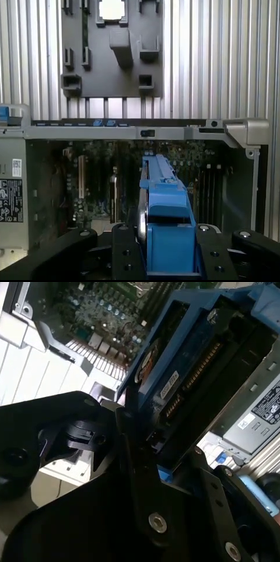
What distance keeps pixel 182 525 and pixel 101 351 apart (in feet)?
1.235

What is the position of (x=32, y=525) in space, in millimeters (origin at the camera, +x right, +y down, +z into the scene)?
(-27, 26, 59)

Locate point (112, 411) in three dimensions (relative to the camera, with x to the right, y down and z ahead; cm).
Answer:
(-1.4, -0.6, 12.4)

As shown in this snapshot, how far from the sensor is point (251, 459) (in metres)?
0.384

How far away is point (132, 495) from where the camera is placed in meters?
0.072

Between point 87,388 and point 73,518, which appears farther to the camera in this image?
point 87,388

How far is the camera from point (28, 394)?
0.504 metres

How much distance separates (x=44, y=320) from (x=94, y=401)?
24.5cm

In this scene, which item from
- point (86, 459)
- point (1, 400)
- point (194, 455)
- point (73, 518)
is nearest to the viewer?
point (73, 518)

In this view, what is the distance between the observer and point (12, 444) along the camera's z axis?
72mm

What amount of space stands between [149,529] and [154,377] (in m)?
0.095

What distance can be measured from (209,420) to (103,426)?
0.050m

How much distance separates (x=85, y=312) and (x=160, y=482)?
402 millimetres

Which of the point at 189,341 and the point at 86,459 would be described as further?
the point at 86,459

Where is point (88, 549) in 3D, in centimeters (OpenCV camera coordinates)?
(-1.3, 3.3, 6.0)

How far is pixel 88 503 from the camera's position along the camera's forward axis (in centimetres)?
7.2

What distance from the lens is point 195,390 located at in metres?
0.105

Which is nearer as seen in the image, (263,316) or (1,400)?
(263,316)

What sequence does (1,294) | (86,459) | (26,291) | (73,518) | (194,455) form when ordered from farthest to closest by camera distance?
(86,459), (1,294), (26,291), (194,455), (73,518)

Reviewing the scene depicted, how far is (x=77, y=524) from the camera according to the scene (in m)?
0.064

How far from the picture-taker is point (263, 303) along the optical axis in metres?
0.085

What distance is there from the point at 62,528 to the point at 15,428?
0.037 m

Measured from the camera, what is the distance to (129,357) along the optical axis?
1.446 ft
